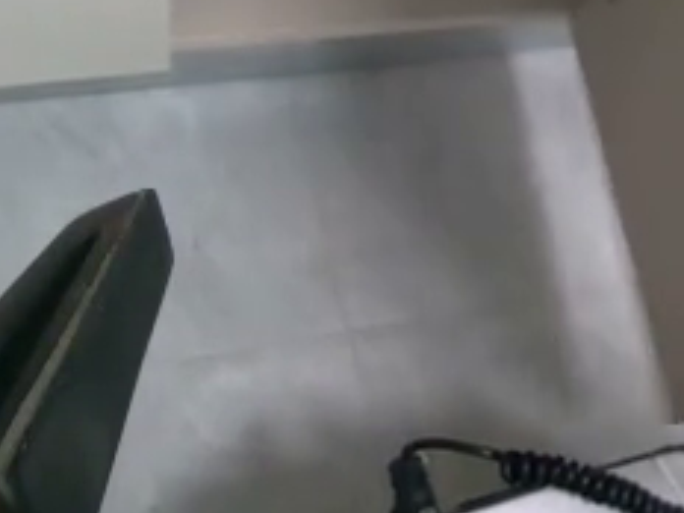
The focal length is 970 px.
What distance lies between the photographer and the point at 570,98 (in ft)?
3.26

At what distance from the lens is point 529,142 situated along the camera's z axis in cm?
96.4

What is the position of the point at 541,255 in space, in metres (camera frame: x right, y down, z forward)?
(0.197, -0.002, 0.925)

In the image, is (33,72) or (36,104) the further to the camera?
(36,104)

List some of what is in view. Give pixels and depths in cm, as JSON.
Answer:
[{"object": "floor", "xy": [520, 222], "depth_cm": 93.2}]

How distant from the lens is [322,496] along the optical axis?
81.8 centimetres

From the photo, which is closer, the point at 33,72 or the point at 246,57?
the point at 33,72

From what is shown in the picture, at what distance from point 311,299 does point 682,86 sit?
0.37 metres

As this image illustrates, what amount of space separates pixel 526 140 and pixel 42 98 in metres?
0.46

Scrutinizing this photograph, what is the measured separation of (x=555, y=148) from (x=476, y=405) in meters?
0.28

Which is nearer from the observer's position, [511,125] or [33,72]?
[33,72]

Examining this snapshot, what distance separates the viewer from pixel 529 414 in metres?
0.87

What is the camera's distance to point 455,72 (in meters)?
0.98

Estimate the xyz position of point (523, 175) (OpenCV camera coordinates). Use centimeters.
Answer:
(18.4, -8.2, 95.1)

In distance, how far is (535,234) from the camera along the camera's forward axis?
931 mm

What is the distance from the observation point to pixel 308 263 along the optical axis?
88.5 centimetres

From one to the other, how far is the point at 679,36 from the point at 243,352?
453 mm

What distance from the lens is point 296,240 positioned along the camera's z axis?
35.05 inches
